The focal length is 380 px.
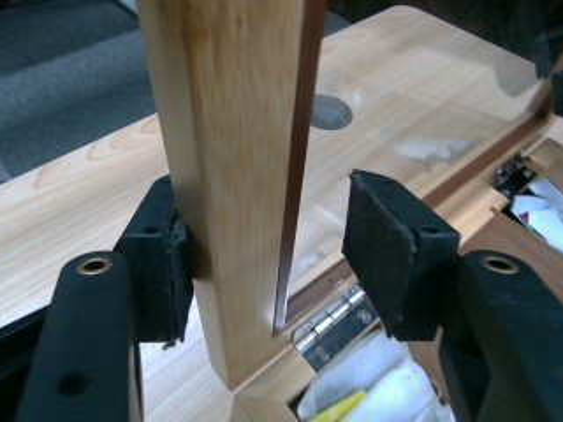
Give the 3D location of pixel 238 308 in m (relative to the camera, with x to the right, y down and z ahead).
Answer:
(-0.011, 0.025, 0.096)

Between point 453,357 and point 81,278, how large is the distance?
71mm

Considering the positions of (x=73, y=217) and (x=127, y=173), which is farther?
(x=127, y=173)

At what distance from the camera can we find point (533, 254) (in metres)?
0.187

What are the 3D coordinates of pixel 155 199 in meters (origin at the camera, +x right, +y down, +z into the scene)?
(-0.031, -0.003, 0.090)

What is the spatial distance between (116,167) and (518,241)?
25.1 centimetres

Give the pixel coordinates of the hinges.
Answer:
(329, 320)

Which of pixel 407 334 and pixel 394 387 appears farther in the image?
pixel 394 387

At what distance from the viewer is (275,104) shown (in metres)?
0.068

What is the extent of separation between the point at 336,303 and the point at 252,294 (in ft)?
0.206

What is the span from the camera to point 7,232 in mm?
227

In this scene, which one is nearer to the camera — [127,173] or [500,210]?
[500,210]

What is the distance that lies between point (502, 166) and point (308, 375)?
154 mm

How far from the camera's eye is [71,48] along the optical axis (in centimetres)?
143.7

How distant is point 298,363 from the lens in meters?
0.136

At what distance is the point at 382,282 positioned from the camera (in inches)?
3.60

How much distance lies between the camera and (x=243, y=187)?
0.246 ft

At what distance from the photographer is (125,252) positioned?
0.249 ft
